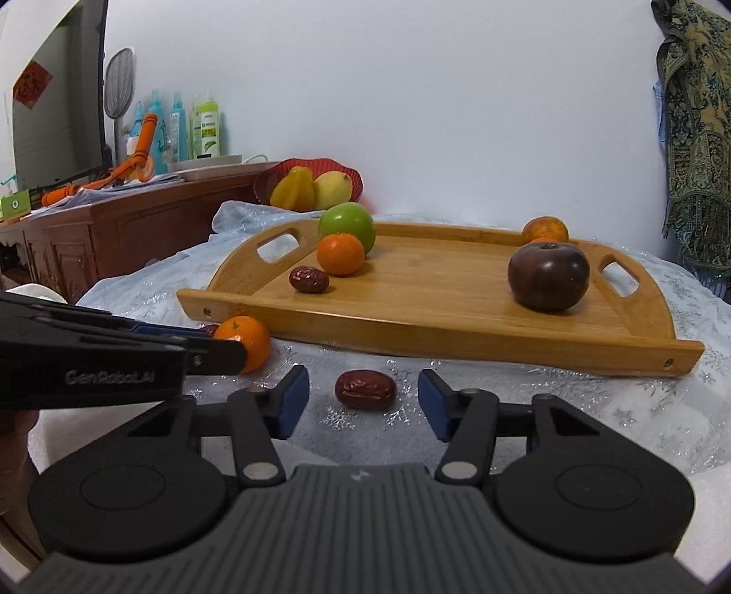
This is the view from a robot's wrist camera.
depth from camera for the spot at pixel (x=398, y=435)
Give it in inches.
=> 5.8
What's the camera depth reading for the spot at pixel (x=176, y=91)? Give it in inches.
=> 32.4
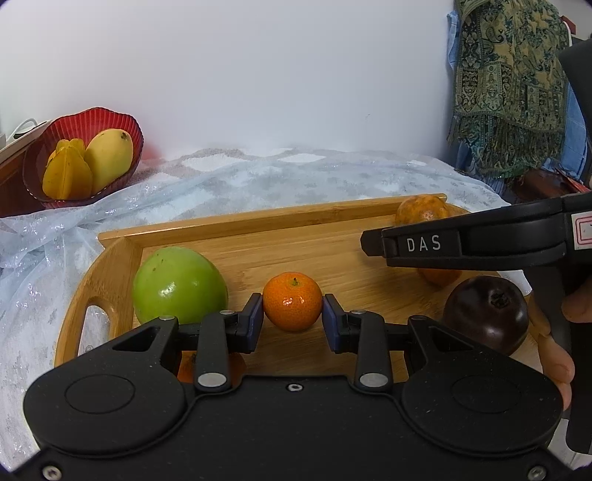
depth from camera for the spot at pixel (x=394, y=126)
Give it in inches.
=> 23.2
What's the camera depth reading for the spot at pixel (x=130, y=288)? Give it in inches.
=> 7.1
